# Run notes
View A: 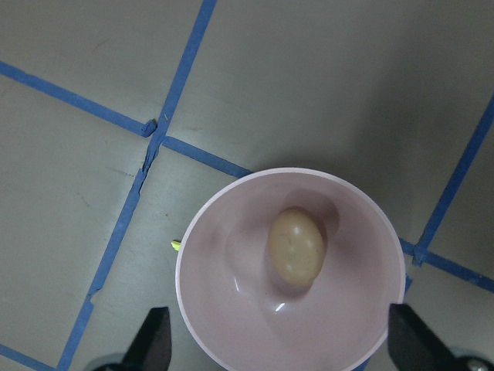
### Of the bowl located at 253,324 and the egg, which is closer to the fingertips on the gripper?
The egg.

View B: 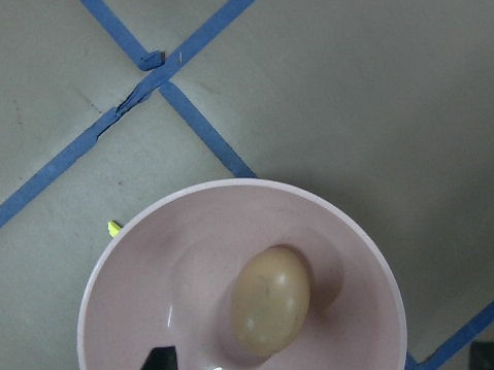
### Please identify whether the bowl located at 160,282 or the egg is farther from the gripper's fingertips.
The bowl.

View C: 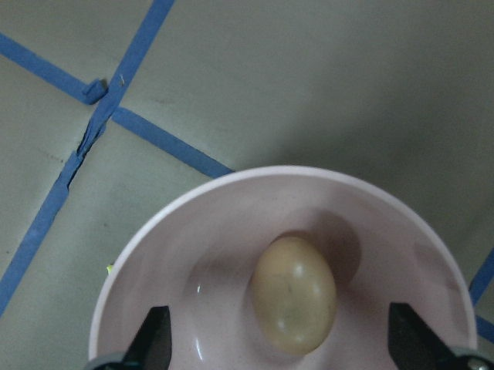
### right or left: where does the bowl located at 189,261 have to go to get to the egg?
Right.

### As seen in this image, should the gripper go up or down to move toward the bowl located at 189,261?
Up.

